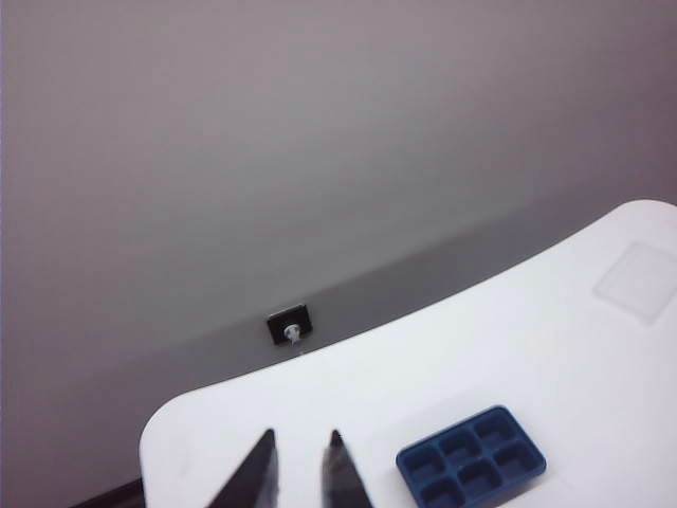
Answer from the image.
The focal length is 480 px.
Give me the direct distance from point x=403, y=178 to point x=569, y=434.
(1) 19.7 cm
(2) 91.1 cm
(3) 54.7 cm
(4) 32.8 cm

(3)

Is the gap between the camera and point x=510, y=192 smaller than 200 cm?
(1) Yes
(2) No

(1)

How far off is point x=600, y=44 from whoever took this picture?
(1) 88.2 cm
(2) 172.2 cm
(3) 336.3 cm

(1)

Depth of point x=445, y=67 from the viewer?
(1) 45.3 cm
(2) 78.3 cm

(2)

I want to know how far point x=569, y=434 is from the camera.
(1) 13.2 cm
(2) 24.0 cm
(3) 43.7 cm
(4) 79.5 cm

(3)

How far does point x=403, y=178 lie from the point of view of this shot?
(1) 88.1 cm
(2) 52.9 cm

(1)

